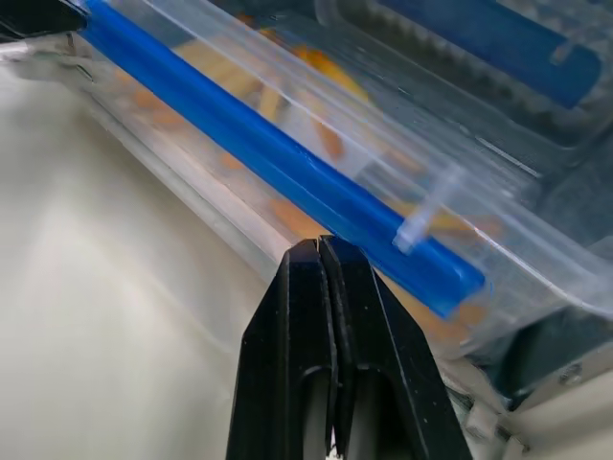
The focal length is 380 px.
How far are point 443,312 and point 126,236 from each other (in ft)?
0.53

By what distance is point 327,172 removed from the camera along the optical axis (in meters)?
0.11

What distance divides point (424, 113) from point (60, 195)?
233mm

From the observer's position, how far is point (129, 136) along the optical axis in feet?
0.56

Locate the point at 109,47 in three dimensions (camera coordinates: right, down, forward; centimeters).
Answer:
(-6.8, -6.4, 13.3)

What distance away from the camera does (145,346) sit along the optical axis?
0.16 metres

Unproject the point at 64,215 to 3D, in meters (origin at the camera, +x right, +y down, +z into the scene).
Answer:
(-0.124, -0.007, 0.196)

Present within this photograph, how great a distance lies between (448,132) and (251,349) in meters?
0.23

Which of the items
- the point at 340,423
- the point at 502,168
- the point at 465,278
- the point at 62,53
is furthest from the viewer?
the point at 502,168

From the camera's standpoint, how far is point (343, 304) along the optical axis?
0.07 m

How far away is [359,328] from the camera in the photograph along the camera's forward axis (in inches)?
2.43

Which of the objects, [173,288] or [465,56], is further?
[465,56]

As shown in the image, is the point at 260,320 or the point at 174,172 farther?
the point at 174,172

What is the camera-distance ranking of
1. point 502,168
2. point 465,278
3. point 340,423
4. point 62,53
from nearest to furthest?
point 340,423 < point 465,278 < point 62,53 < point 502,168

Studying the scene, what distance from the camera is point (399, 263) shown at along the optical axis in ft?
0.32

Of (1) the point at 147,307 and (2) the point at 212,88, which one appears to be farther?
(1) the point at 147,307

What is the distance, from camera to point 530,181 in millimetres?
232

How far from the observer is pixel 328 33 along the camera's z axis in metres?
0.29

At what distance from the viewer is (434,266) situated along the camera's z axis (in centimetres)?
9.3

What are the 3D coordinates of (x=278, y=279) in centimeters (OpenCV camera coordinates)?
(-0.4, 1.0, 7.3)

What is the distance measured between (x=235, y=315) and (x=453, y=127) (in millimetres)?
189

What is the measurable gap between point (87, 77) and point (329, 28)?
19.6cm

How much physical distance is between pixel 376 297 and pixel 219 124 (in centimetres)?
7.8
